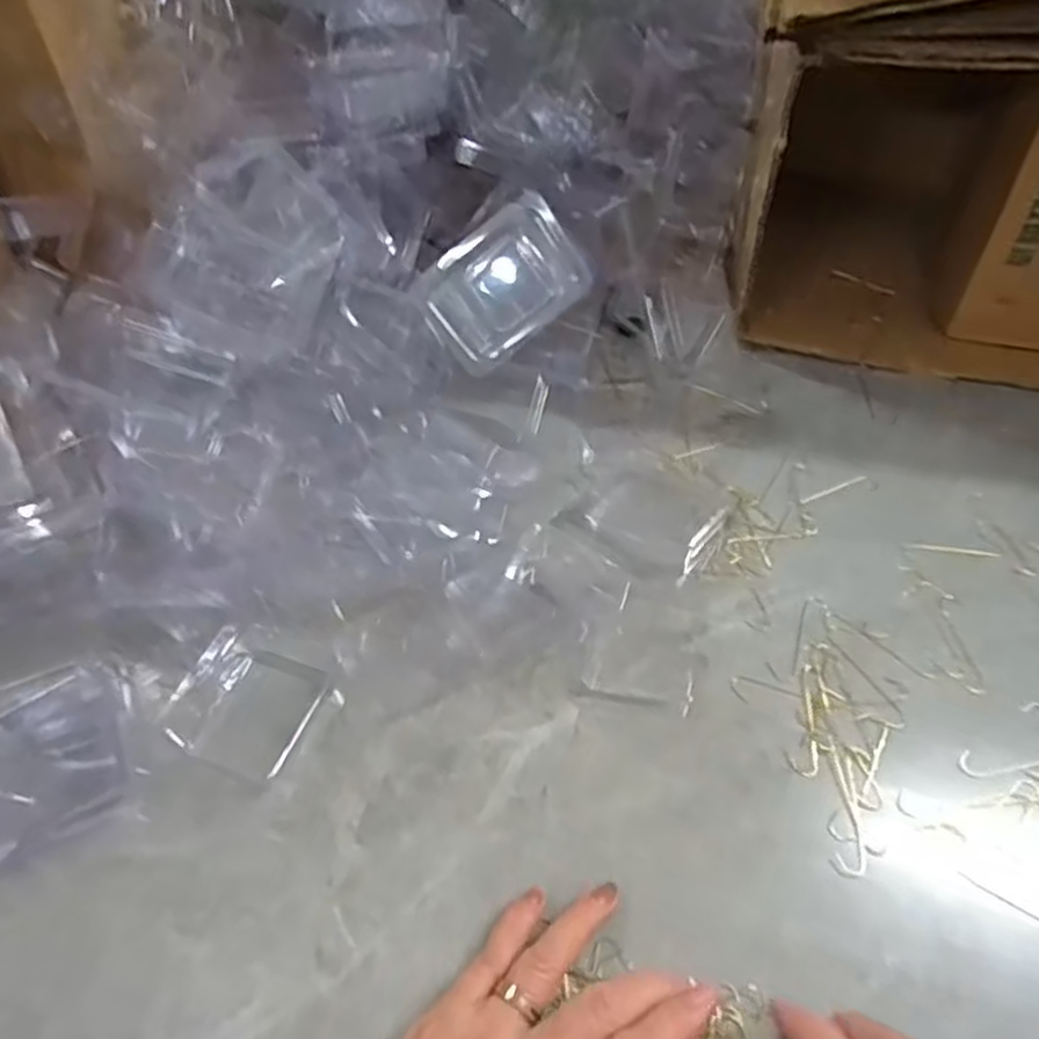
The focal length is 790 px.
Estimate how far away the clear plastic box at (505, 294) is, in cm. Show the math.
Endpoints: (439, 337), (568, 233)
Real span ~ 11.0 cm
Span in the image = sqrt((568 - 439)**2 + (337 - 233)**2) = 166 px
Distance = focal length * real span / span in the image = 790 * 11.0 / 166 = 52.3 cm
